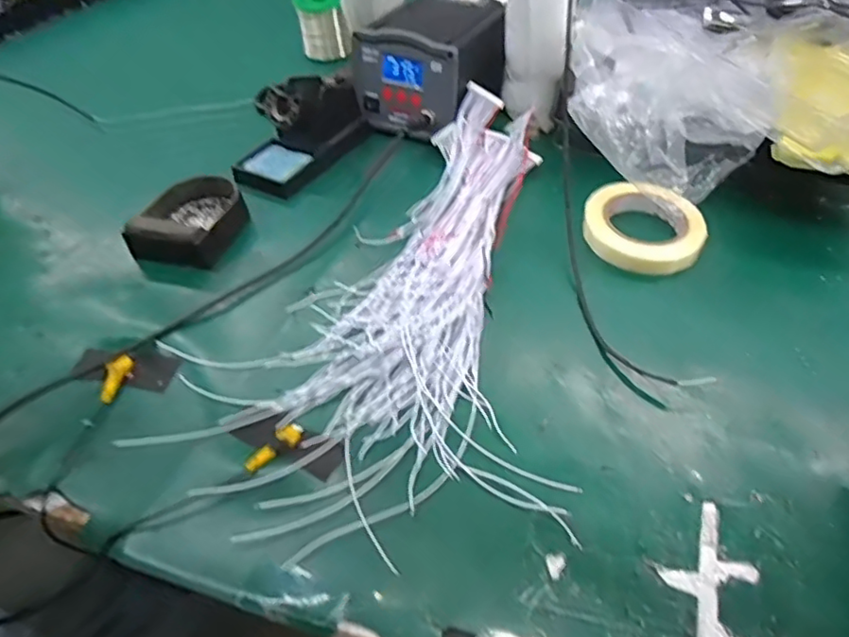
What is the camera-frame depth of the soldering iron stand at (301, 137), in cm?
63.7
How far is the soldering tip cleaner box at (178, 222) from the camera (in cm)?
55.7
